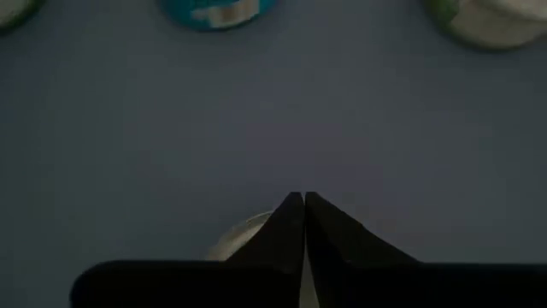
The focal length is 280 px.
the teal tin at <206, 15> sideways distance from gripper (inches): left 2.0
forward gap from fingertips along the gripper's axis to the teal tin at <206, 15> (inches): 3.3
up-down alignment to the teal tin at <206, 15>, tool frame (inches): up 3.0
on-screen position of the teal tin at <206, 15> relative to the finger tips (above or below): above
